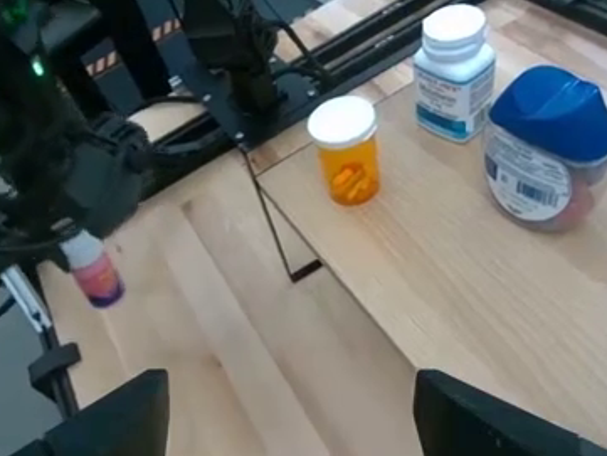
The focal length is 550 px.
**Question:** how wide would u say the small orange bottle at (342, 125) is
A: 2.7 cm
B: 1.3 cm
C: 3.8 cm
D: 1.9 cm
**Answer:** C: 3.8 cm

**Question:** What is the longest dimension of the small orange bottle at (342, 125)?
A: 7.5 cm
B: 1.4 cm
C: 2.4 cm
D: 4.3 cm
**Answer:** A: 7.5 cm

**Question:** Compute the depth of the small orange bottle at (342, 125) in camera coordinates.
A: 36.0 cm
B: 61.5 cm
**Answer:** A: 36.0 cm

